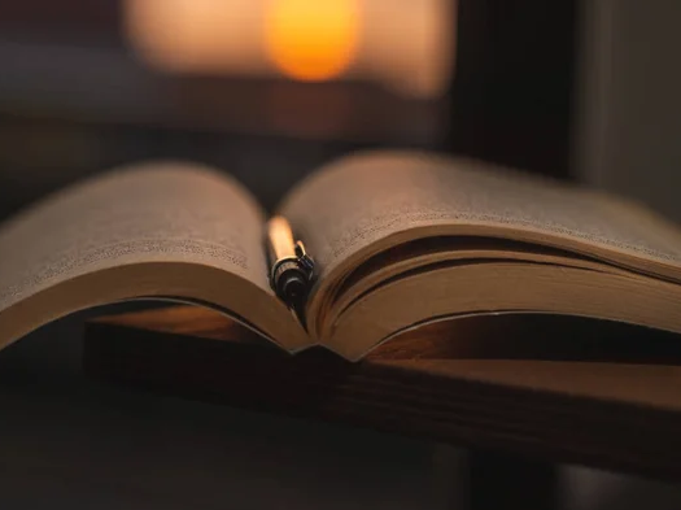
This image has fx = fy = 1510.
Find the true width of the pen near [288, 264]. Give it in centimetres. 1.4 cm.
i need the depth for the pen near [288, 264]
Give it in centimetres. 51.0 cm.
